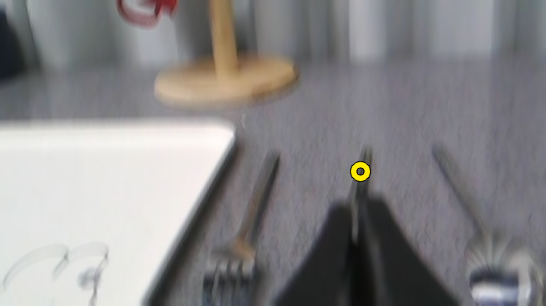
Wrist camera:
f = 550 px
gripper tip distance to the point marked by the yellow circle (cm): 27
